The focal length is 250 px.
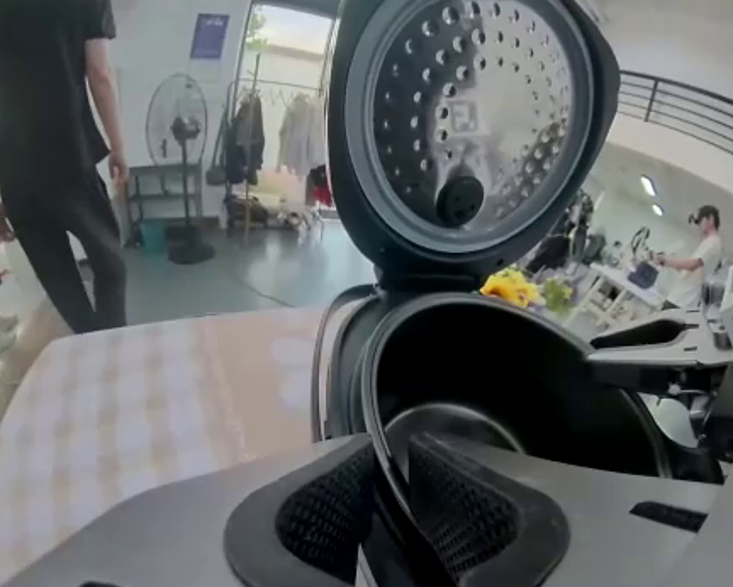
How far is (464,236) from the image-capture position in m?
0.222

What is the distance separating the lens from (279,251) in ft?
7.945

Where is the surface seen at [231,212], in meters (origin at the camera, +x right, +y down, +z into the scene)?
(-1.381, -0.830, 2.461)

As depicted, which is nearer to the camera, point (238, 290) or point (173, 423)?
point (173, 423)

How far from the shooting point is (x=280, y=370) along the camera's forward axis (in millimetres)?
367

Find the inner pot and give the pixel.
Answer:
[516, 370]

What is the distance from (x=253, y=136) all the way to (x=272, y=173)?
0.664 meters

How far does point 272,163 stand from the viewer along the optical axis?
8.821 feet

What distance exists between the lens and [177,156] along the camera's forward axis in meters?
2.032

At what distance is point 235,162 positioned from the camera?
2.213m

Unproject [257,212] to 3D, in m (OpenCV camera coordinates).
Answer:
(-1.156, -0.854, 2.591)

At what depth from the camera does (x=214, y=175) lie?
2.321 meters

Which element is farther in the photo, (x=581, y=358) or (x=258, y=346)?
(x=258, y=346)

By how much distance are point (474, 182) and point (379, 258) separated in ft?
0.342

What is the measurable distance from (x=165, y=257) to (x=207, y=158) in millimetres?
1066

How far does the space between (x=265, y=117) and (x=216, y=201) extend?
100.7 centimetres

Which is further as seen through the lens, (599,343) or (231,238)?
(231,238)

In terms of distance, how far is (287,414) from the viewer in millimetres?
310
